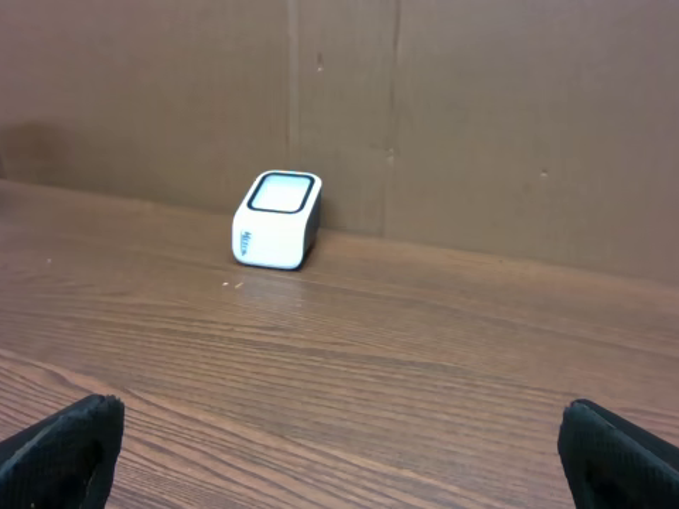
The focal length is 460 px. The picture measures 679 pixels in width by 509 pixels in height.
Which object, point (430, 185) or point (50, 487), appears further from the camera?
point (430, 185)

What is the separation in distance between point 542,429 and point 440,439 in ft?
0.261

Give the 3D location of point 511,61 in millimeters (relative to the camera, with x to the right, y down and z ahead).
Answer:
(198, -223, 524)

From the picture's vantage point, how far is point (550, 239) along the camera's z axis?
58.9 cm

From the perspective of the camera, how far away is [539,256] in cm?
60.3

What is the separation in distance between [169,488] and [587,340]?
391 millimetres

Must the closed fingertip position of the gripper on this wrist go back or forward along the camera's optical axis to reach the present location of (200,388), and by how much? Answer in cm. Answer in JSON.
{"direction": "forward", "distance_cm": 27.8}

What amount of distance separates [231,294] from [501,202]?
0.357 m

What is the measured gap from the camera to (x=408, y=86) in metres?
0.573

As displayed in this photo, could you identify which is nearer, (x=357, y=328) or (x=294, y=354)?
(x=294, y=354)

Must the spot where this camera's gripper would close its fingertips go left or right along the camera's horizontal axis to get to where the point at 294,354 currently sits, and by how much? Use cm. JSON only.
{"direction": "left", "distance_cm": 4.1}

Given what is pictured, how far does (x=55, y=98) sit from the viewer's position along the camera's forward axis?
78.5 centimetres

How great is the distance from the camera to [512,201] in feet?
1.923

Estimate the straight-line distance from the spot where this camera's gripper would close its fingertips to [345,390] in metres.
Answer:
0.290

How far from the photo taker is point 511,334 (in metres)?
0.454

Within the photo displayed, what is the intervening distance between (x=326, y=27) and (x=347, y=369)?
1.408 ft

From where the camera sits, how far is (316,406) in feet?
1.176

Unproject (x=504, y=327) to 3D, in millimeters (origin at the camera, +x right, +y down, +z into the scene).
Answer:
(167, 74, 464)

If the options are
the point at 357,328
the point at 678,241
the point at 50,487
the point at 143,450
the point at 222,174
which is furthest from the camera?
the point at 222,174

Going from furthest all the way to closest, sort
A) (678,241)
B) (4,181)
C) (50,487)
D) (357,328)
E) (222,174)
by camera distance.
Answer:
(4,181) > (222,174) > (678,241) > (357,328) > (50,487)

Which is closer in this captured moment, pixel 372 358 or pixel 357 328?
pixel 372 358

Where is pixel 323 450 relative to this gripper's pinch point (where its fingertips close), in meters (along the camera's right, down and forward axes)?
(-0.012, 0.102, 0.226)

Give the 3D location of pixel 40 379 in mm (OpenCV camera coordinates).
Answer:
(-245, 103, 375)

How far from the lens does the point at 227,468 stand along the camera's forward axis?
11.99 inches

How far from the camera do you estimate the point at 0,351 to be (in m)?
0.408

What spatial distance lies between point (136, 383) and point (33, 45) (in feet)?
2.248

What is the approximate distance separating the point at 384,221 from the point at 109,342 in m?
0.384
